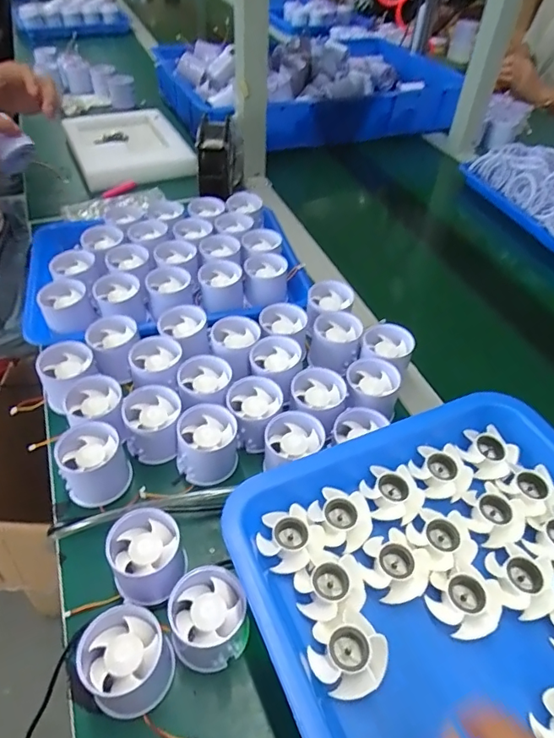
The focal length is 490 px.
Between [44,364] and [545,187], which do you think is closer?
[44,364]

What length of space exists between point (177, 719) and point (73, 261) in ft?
1.585

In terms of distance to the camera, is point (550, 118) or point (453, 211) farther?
point (550, 118)

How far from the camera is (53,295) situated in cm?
55.3

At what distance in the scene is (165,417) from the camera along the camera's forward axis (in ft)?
1.453

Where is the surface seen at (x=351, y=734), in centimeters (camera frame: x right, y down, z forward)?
(4.1, 20.0, 26.8)

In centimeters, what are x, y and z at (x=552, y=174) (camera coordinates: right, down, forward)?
(44.7, -31.6, 79.2)

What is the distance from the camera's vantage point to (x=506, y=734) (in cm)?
18.0

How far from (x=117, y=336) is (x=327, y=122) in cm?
68.0

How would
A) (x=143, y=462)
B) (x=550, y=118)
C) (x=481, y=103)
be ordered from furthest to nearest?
1. (x=550, y=118)
2. (x=481, y=103)
3. (x=143, y=462)

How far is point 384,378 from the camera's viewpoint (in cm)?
48.9

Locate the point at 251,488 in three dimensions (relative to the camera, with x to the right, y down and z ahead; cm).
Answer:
(-1.8, 8.3, 33.9)

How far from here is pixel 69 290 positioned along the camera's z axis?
0.556 meters

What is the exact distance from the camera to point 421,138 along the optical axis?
1043 millimetres

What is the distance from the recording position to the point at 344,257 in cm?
172.7

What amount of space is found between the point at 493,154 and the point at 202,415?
756mm

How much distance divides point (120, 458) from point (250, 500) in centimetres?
16.3

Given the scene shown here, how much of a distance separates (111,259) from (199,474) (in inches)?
12.14

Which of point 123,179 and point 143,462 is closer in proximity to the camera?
point 143,462

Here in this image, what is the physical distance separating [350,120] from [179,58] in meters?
0.380

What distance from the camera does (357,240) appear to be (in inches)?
65.80

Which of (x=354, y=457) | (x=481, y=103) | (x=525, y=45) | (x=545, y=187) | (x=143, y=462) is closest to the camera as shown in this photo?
(x=354, y=457)

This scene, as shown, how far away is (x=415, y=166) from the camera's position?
1178 millimetres
